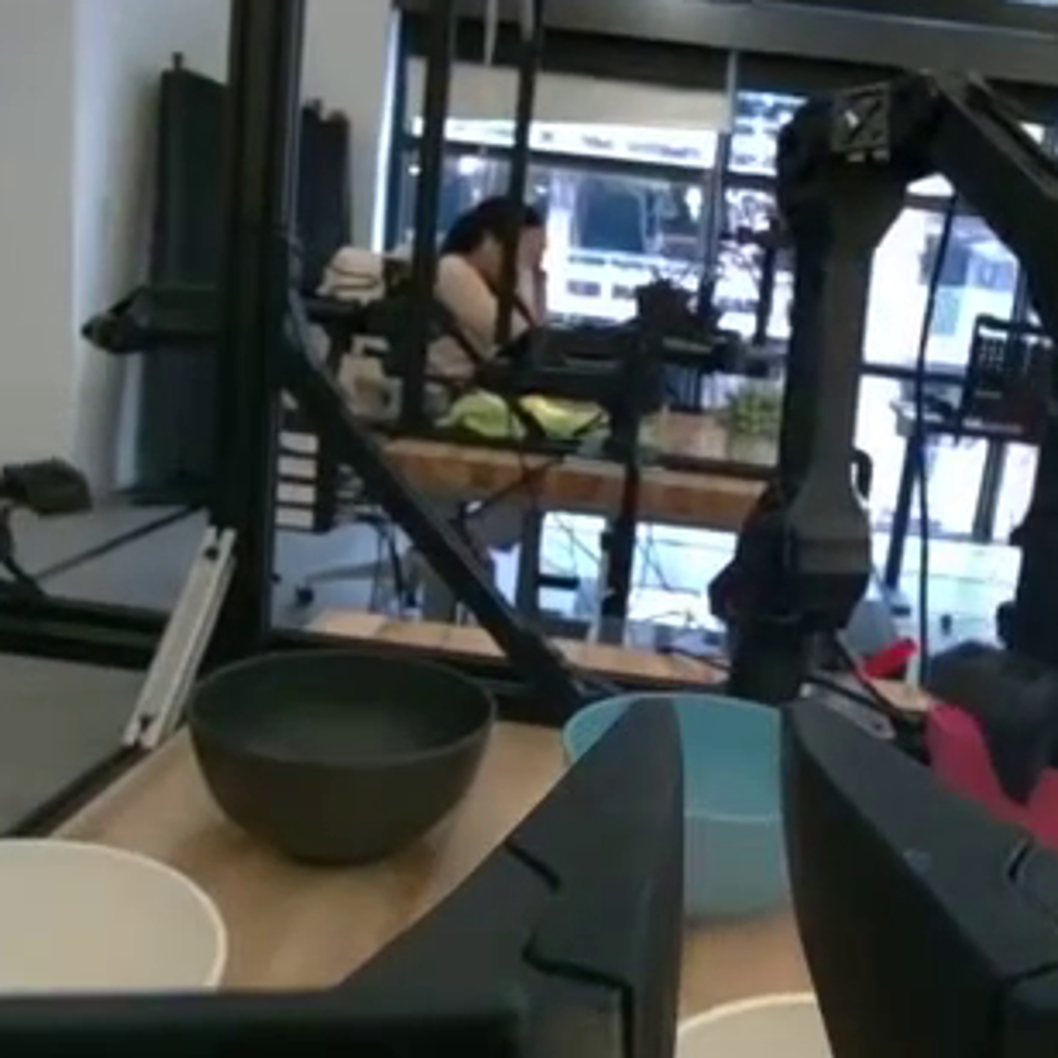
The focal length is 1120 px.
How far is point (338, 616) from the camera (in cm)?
90.7
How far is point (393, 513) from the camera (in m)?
0.739
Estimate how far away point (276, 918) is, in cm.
49.7
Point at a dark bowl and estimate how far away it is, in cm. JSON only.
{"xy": [338, 733], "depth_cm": 61.5}
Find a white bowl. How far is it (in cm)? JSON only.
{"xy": [5, 915], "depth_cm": 38.2}
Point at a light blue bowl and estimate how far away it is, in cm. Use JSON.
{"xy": [729, 729], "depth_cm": 60.9}
